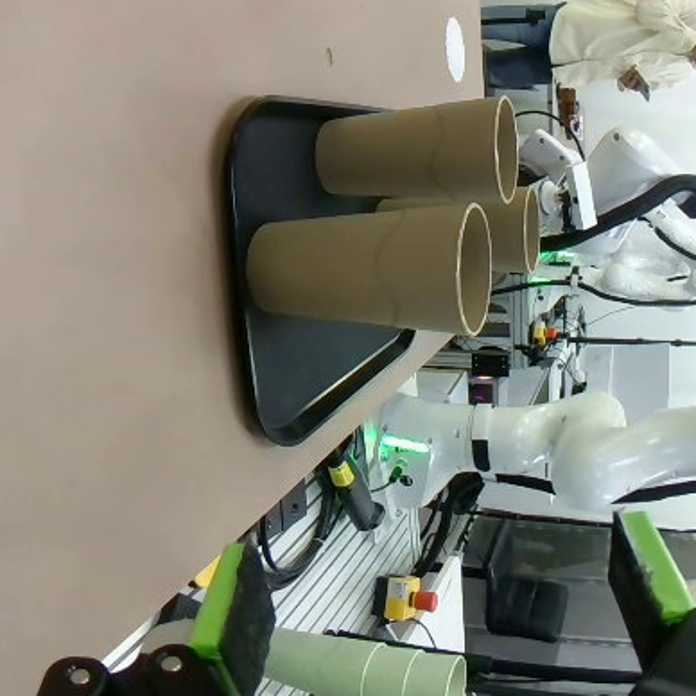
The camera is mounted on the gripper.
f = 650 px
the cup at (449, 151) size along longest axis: 16.6 centimetres
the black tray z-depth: 53.5 centimetres
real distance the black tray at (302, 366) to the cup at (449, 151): 21.4 centimetres
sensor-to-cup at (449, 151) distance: 47.6 centimetres
